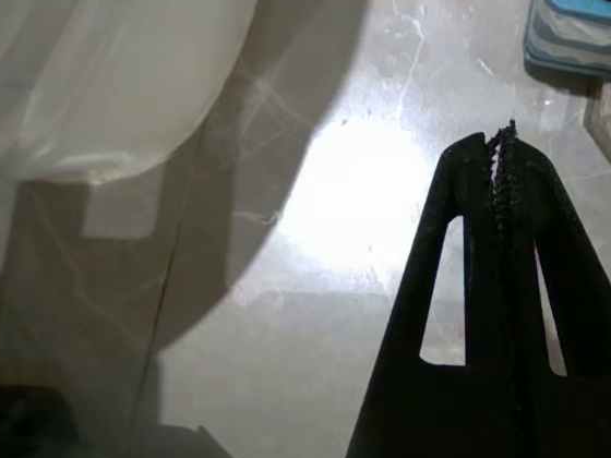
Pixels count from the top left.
sensor-to-surface at <411, 204> distance	58.7 cm.
proximity winner the surface at <81, 314> vs the surface at <548, 58>	The surface at <548, 58>.
the surface at <283, 278> → the surface at <81, 314> length	17.1 cm.
the surface at <356, 305> depth	59.2 cm.
the surface at <243, 219> depth from viewpoint	60.9 cm.
distance the surface at <356, 305> to the surface at <548, 58>	25.4 cm.
